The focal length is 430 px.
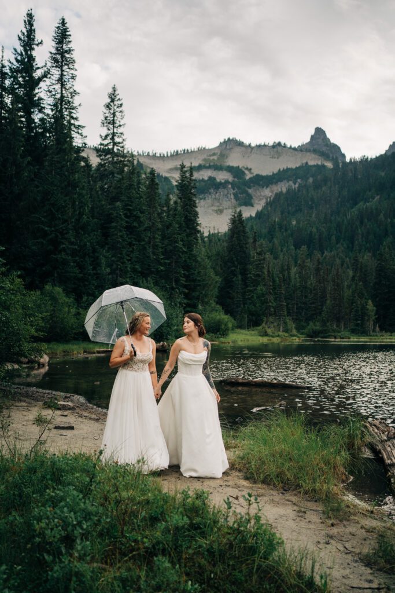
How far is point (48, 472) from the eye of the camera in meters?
4.73

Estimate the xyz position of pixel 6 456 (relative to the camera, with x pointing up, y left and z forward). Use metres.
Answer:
(-2.31, 2.78, 6.24)

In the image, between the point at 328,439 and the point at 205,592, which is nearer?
the point at 205,592

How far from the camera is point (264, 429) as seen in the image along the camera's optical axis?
8828 mm

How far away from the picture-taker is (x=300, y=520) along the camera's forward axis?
5.52 m

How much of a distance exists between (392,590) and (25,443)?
652 centimetres

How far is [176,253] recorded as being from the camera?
6119cm

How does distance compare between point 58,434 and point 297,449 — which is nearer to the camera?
point 297,449

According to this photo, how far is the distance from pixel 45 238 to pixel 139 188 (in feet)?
75.1

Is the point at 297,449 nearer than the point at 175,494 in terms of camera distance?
No

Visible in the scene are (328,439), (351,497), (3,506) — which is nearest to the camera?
(3,506)

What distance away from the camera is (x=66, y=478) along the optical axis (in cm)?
441

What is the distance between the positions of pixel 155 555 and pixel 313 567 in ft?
4.51

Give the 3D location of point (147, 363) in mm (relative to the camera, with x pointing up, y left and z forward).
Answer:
(-1139, 841, 7262)

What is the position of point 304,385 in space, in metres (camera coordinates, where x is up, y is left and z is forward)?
(-4.56, -5.49, 22.05)

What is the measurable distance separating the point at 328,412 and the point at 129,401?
10826 mm

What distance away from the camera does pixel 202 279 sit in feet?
228

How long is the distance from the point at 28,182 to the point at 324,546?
41.2 meters

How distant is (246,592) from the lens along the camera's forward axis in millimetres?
3463

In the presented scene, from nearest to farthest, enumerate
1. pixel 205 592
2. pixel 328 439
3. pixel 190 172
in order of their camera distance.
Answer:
pixel 205 592, pixel 328 439, pixel 190 172

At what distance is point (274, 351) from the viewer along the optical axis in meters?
47.7

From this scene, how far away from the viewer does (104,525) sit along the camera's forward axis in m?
3.77

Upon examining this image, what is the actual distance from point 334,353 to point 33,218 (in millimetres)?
33092
